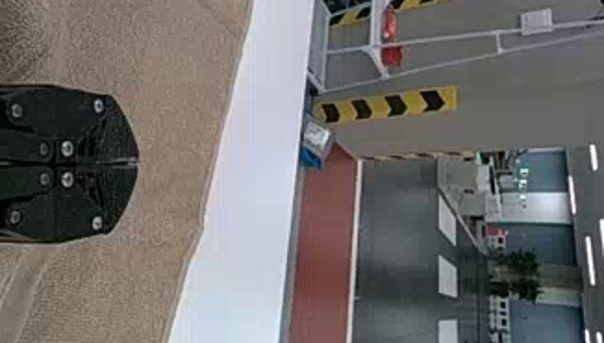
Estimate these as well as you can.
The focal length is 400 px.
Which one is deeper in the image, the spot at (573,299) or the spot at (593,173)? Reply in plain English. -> Out of the spot at (593,173) and the spot at (573,299), the one further from the camera is the spot at (573,299).
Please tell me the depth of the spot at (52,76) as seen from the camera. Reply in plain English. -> The spot at (52,76) lies at roughly 0.22 metres from the camera.
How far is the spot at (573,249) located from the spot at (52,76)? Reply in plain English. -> A string stretched from the spot at (573,249) to the spot at (52,76) would measure 15.22 metres.
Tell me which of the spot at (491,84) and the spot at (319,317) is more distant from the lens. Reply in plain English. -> For the spot at (491,84) versus the spot at (319,317), the deeper object is the spot at (319,317).
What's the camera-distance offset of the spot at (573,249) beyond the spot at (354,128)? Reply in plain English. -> Measured from the camera, the spot at (573,249) sits behind the spot at (354,128) by 10.21 metres.
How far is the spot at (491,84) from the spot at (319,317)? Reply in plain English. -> distance from the spot at (491,84) to the spot at (319,317) is roughly 1.58 metres
